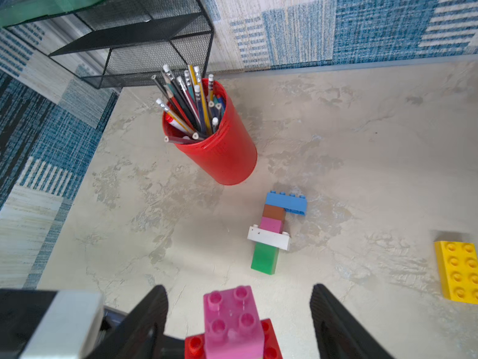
Robot, how far forward along the tool axis is the yellow brick from your fingertips? (in m)
Answer: 0.107 m
Can you confirm the yellow brick lies to the right of the end effector?
Answer: yes
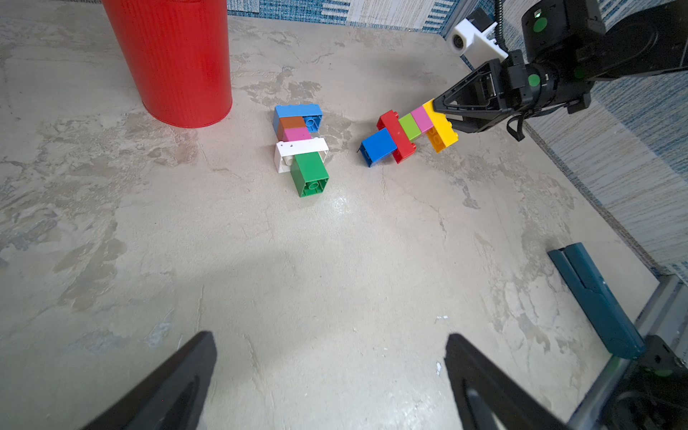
Robot, how far forward along the tool axis is the pink brick at pixel (292, 133) from your fingertips? (in m)
Answer: 0.245 m
Can you confirm the yellow oblong studded plastic brick at pixel (443, 136) lies to the right of the end effector?
Answer: yes
